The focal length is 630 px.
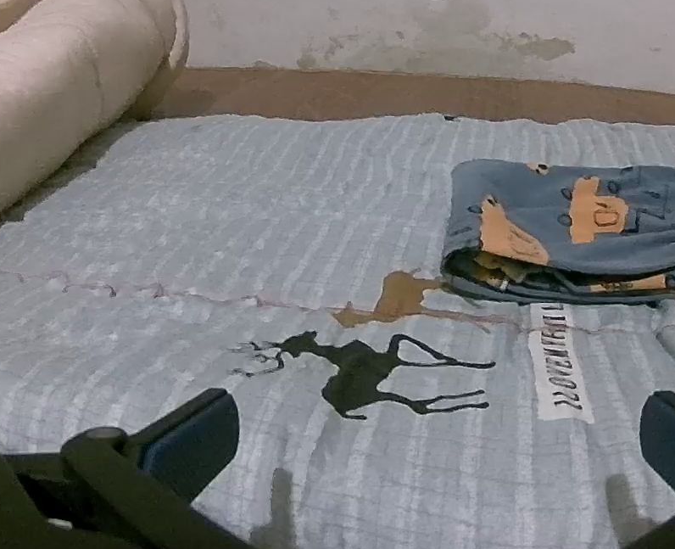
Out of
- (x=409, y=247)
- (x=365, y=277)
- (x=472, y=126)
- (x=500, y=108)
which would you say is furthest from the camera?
(x=500, y=108)

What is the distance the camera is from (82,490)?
87mm

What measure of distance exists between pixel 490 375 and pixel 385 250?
163 mm

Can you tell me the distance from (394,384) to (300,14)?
1487mm

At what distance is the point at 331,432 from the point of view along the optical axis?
22.4 centimetres

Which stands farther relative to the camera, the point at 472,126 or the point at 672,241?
the point at 472,126

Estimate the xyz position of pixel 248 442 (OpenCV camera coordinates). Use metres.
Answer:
(-0.033, 0.059, 0.218)

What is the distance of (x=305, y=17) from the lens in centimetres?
155.1

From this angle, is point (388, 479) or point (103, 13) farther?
point (103, 13)

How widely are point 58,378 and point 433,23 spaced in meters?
1.441

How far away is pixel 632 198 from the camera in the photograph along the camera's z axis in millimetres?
399

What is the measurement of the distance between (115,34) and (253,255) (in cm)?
49.3

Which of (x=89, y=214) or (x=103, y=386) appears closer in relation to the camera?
(x=103, y=386)

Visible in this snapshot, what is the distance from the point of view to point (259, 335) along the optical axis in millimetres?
304

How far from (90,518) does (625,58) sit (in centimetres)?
160.7

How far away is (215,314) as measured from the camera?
0.336 m

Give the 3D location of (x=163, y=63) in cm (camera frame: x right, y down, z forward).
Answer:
(-29.4, -33.7, 96.5)

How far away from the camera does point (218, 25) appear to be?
63.61 inches

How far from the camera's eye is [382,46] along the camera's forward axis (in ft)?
5.042

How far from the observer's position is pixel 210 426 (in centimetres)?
12.8

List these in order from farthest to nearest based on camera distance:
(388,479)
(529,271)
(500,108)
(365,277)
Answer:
(500,108)
(365,277)
(529,271)
(388,479)

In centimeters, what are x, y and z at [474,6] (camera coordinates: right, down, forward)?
(32.4, -66.4, 143.5)
